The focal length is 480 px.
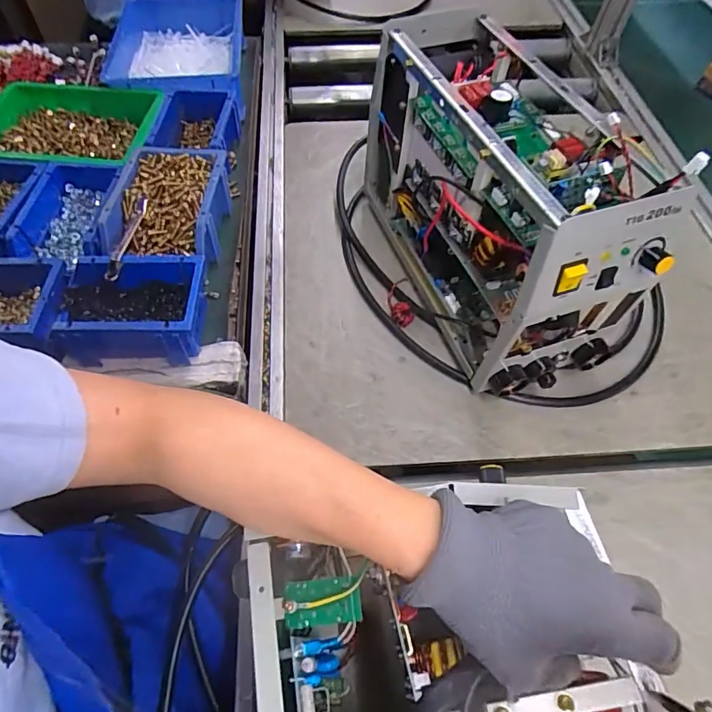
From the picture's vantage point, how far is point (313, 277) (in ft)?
2.063

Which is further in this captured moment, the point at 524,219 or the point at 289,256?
the point at 289,256

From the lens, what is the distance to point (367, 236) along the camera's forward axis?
69.0 cm

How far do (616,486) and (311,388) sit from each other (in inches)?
12.94

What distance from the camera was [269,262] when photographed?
0.651 m

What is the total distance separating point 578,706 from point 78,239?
0.651 meters

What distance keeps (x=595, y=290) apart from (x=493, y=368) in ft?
0.401

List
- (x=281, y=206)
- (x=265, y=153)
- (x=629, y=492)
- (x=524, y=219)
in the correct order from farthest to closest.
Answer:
(x=265, y=153) → (x=281, y=206) → (x=629, y=492) → (x=524, y=219)

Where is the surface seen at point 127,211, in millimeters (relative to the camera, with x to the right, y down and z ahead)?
(-277, -176, 557)

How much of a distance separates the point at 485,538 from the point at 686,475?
14.21 inches

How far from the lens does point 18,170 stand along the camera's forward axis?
593 millimetres

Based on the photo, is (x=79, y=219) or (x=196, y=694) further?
(x=79, y=219)

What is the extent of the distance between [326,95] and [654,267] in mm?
708

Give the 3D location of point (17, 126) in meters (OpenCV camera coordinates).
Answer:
(-0.514, -0.349, 0.683)

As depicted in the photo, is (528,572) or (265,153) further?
(265,153)

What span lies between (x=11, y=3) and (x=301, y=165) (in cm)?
169.5

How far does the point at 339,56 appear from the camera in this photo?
0.965 meters

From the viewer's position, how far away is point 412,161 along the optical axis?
569 millimetres

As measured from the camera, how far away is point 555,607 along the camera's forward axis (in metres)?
0.248

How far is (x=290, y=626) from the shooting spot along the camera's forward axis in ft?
1.039

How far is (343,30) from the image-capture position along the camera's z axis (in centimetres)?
97.4

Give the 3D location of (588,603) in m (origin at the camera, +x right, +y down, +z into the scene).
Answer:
(0.115, 0.122, 0.251)

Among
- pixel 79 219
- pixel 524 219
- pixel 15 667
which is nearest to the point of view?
pixel 15 667
